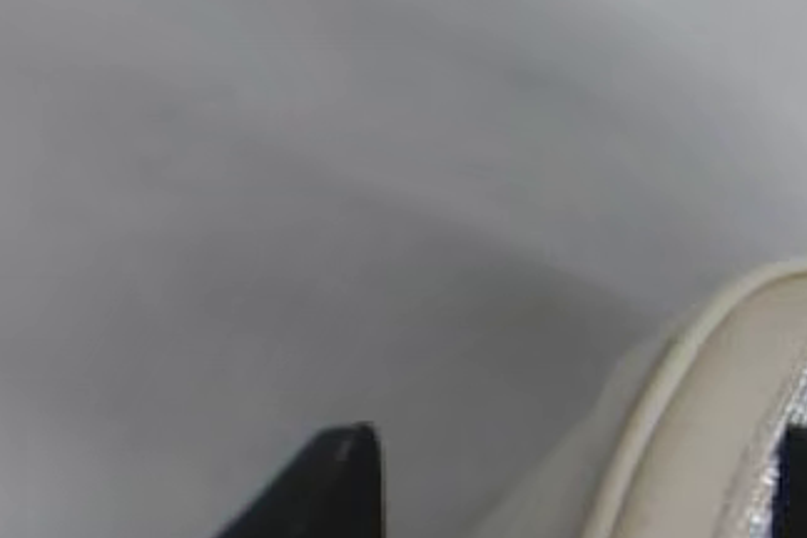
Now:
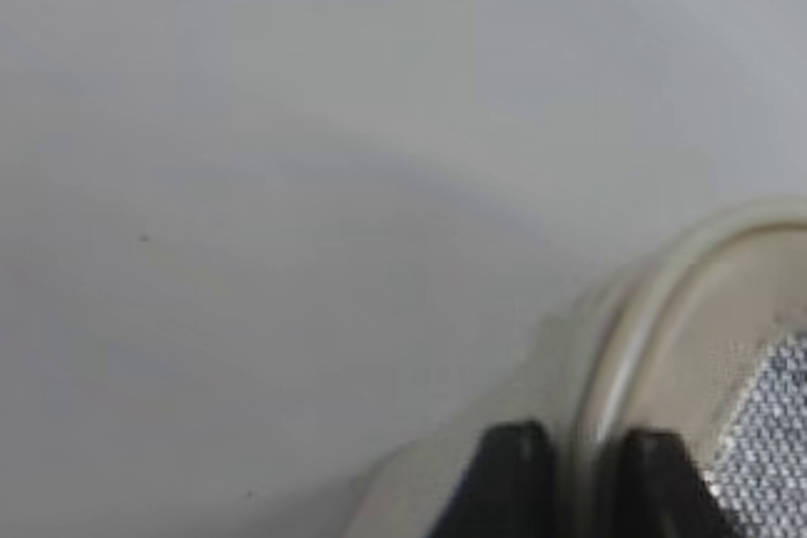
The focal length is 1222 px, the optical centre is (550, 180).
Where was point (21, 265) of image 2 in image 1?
[192, 340]
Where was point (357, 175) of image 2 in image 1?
[457, 271]
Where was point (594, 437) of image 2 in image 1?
moved
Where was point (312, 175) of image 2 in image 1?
[421, 271]
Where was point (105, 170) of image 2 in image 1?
[258, 266]
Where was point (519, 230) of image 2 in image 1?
[590, 318]
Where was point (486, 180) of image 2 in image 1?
[563, 276]
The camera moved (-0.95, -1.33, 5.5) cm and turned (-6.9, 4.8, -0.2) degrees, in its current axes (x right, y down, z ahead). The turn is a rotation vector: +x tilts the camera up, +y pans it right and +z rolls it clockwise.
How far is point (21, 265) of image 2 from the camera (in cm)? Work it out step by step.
Match in image 1: (192, 340)
Lens distortion: small
Without the rotation = (192, 340) rotated by (6.9, -4.8, 0.2) degrees = (81, 193)
Disparity in y = 193 − 265 = -72 px
Pixels from centre = 193 − 180 = 13 px
Depth = (focal length × move down − pixels from centre × move ahead) / disparity = (1222 × (-1.33) − 13 × 5.5) / (-72) = (-1625.26 − 71.5) / (-72) = -1696.76 / (-72) = 23.6 cm
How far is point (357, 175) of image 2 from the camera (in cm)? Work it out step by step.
Match in image 1: (457, 271)
Lens distortion: small
Without the rotation = (457, 271) rotated by (6.9, -4.8, 0.2) degrees = (353, 123)
Disparity in y = 123 − 175 = -52 px
Pixels from centre = 123 − 180 = -57 px
Depth = (focal length × move down − pixels from centre × move ahead) / disparity = (1222 × (-1.33) − (-57) × 5.5) / (-52) = (-1625.26 − (-313.5)) / (-52) = -1311.76 / (-52) = 25.2 cm
